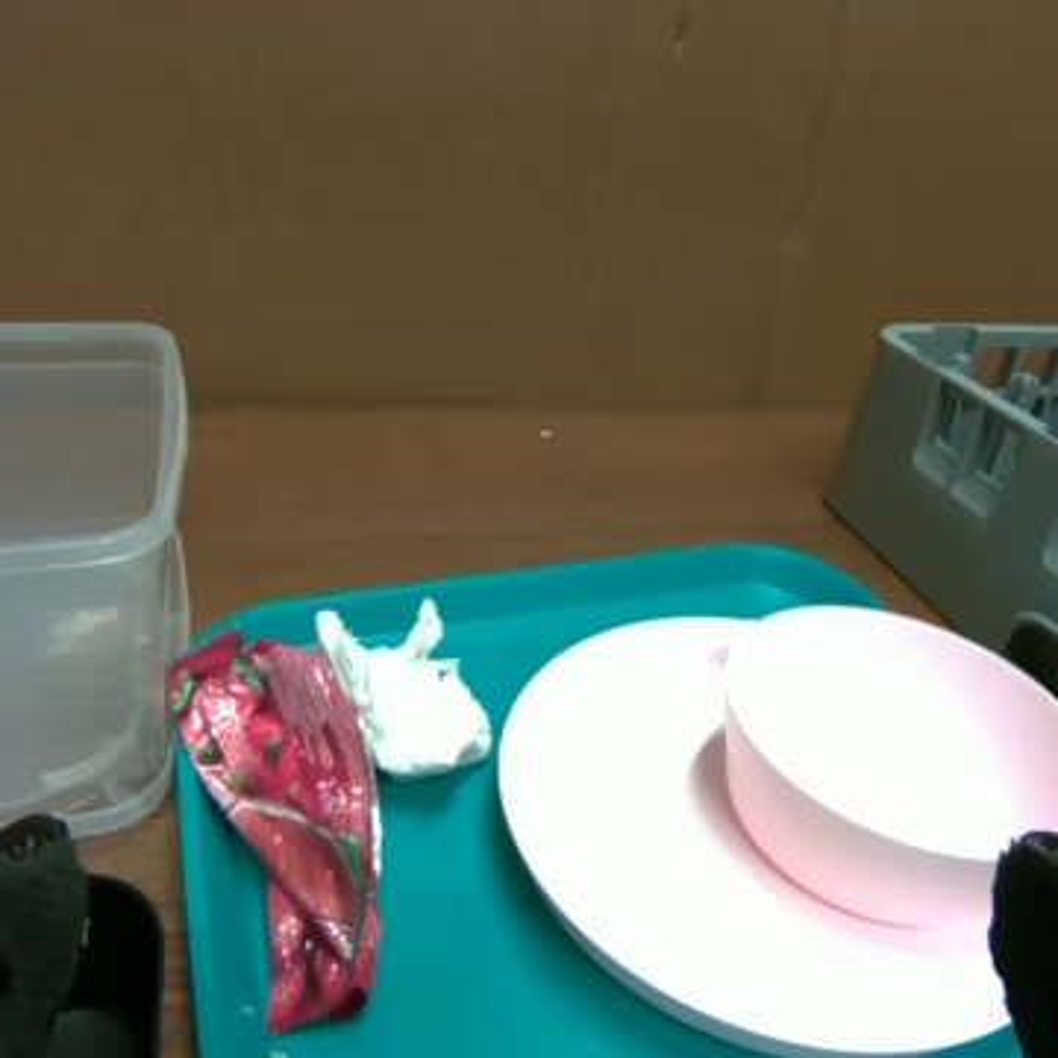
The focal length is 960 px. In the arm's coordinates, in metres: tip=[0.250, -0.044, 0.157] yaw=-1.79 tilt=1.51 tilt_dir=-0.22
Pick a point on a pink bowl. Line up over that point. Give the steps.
Pink bowl: at (912, 771)
Spot straight below the gripper: below the image
Offset right in the image ~ 0.156 m
Offset up in the image ~ 0.202 m
Image right, in the arm's axes = (cos(yaw), sin(yaw)) = (cos(-1.79), sin(-1.79)) = (-0.217, -0.976)
Image up, in the arm's axes = (-sin(yaw), cos(yaw)) = (0.976, -0.217)
Move = offset right * image right + offset up * image up = 0.156 * (-0.217, -0.976) + 0.202 * (0.976, -0.217) = (0.163, -0.196) m
Target = tip + move = (0.250, -0.044) + (0.163, -0.196) = (0.413, -0.240) m
Length of the move = sqrt(0.163**2 + (-0.196)**2) = 0.255 m
Lined up before the move (within 0.02 m)? 0.255 >= 0.02, so no
